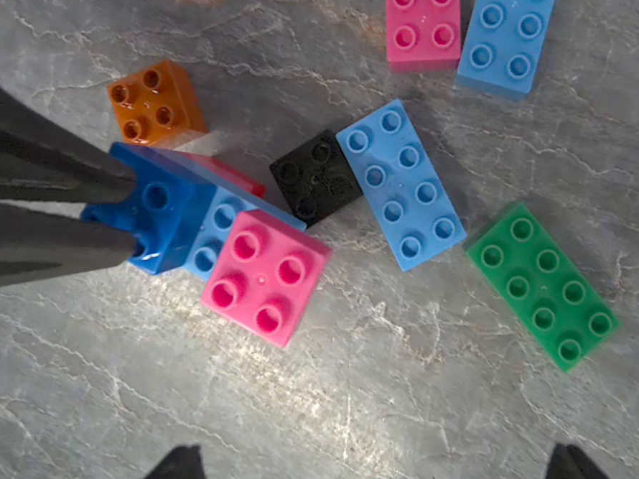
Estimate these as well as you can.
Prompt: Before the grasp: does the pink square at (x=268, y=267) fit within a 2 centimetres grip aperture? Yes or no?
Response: no

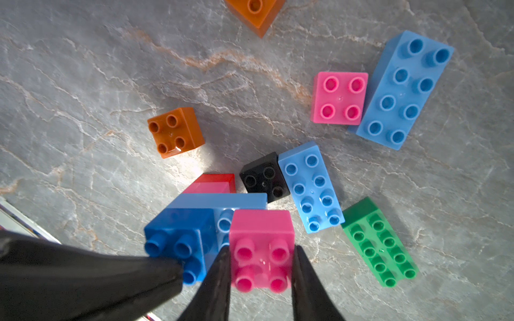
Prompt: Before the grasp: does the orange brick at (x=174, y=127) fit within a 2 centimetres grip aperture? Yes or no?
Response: no

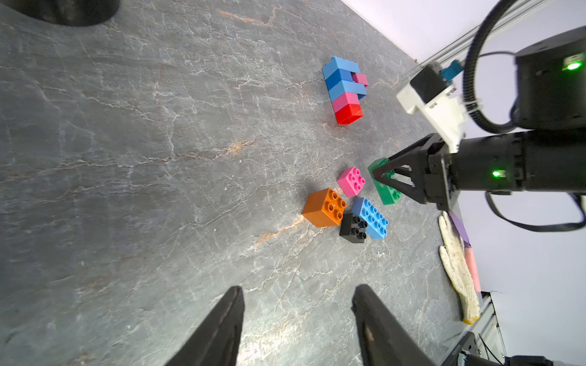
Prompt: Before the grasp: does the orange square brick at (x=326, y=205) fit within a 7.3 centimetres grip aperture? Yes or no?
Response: yes

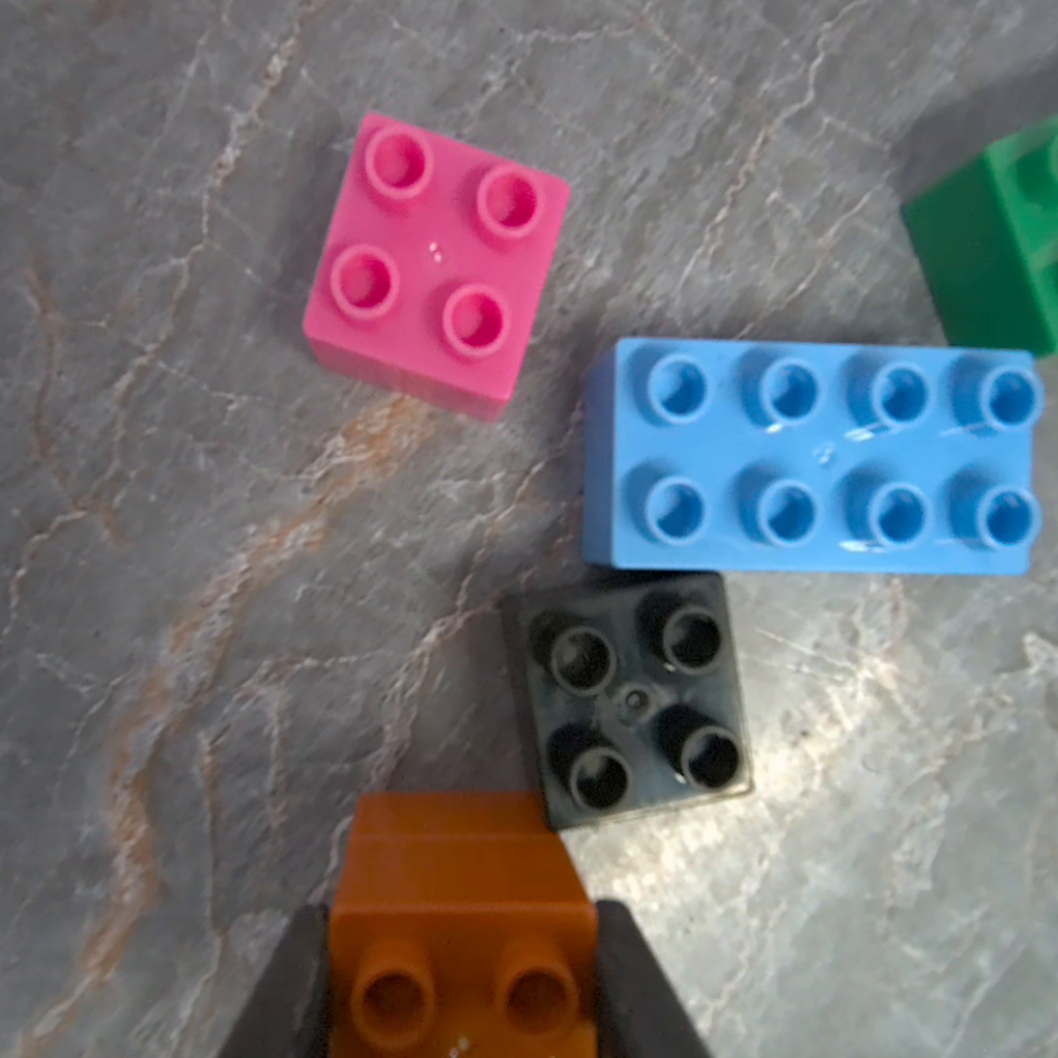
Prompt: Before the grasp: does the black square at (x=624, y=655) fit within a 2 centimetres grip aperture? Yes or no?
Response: no

